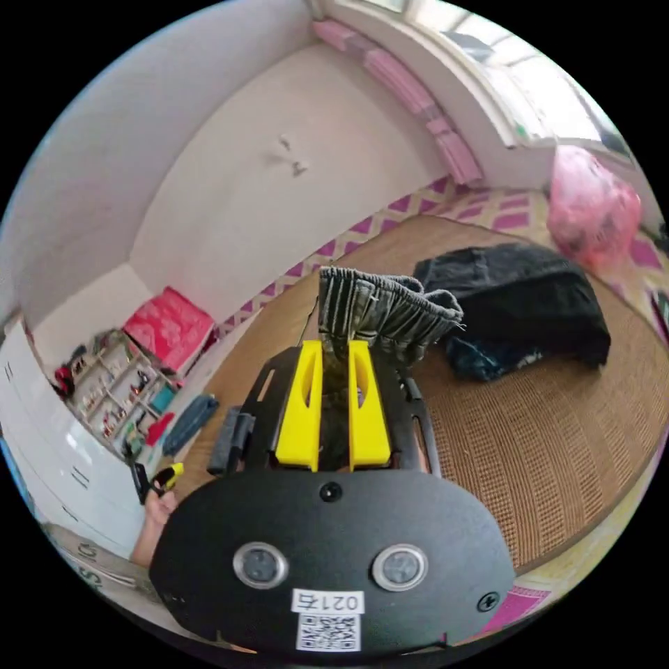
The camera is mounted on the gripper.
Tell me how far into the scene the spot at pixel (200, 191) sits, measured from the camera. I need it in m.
1.42
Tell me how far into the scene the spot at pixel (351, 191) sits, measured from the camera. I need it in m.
1.41
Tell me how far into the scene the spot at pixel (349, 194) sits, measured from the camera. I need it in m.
1.43
